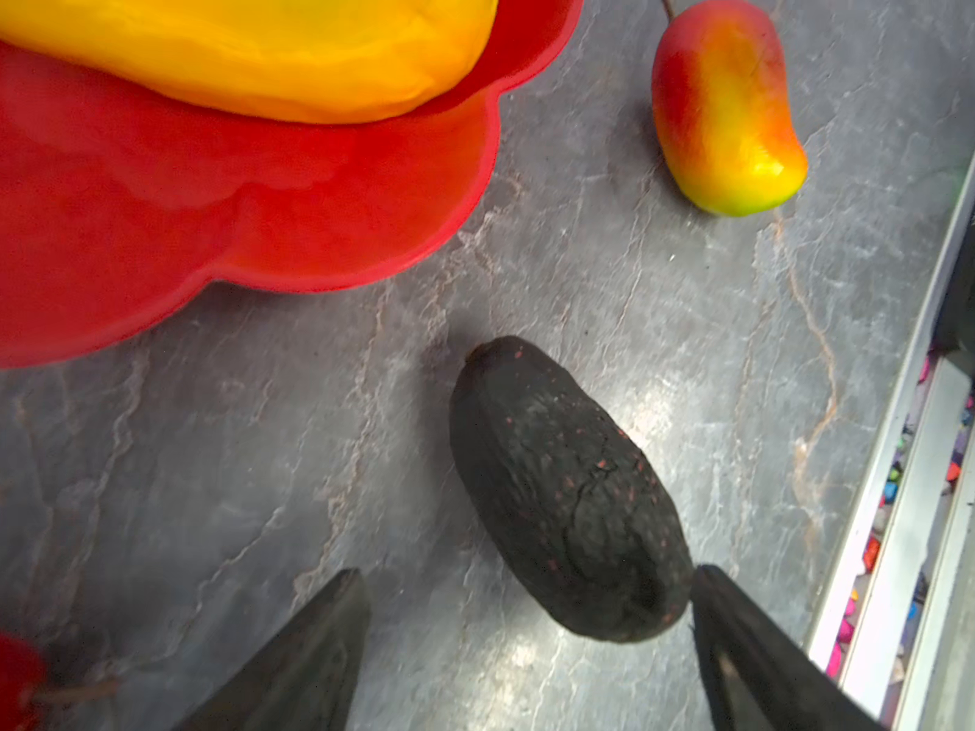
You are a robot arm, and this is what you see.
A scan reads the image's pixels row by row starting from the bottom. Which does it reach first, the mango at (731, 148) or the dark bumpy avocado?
the dark bumpy avocado

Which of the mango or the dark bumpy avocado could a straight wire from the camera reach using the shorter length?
the dark bumpy avocado

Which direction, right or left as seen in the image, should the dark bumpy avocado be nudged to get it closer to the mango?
right

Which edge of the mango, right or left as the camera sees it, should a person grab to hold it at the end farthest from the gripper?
right

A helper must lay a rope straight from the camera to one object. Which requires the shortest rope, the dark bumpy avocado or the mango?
the dark bumpy avocado

